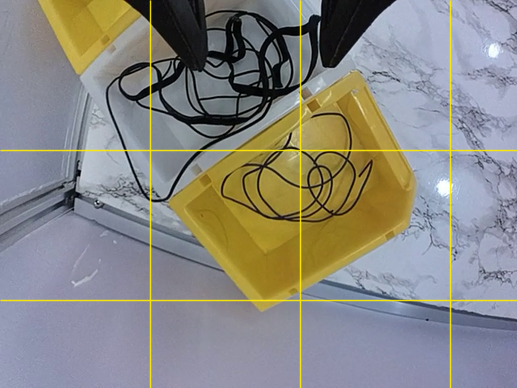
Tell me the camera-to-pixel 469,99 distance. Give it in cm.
23.6
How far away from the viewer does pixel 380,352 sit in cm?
25.2
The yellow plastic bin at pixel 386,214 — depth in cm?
21.4
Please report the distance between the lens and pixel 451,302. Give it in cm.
31.5
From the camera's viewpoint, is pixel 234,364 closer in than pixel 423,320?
yes
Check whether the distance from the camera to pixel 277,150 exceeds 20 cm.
yes
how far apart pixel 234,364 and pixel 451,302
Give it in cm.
31.3
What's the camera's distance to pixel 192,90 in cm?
24.0
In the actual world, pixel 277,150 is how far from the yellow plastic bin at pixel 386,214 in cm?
11.3
